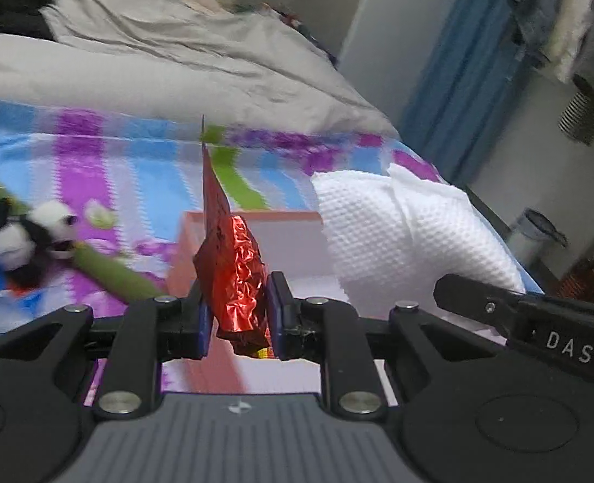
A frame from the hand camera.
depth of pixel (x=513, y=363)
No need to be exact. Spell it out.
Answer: three inches
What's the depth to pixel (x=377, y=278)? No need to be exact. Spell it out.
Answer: nine inches
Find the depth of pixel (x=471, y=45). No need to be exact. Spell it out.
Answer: eighty-one inches
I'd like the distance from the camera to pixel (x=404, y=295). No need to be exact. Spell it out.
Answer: nine inches
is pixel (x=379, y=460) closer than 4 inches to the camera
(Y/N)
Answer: Y
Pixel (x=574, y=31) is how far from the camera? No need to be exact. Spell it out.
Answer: forty-six inches
